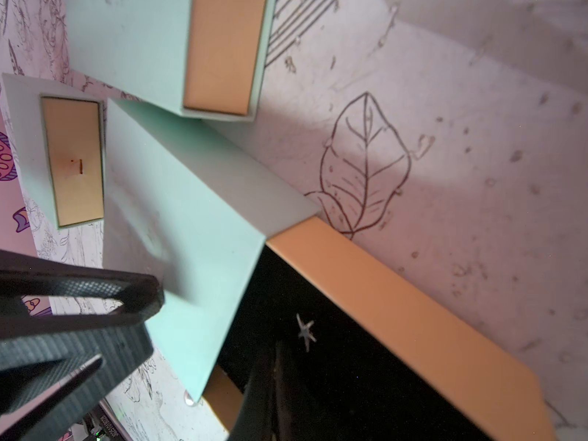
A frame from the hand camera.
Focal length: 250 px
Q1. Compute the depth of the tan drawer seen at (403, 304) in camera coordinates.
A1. Approximately 7.0cm

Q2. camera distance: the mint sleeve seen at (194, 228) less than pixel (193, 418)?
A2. Yes

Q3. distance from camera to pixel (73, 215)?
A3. Approximately 17.9cm

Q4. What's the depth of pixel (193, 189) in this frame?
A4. Approximately 7.9cm

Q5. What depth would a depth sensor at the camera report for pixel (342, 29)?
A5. Approximately 7.9cm

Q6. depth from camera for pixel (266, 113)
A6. Approximately 9.9cm

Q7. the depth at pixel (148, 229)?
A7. Approximately 10.0cm

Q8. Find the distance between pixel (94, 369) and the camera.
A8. Approximately 7.7cm

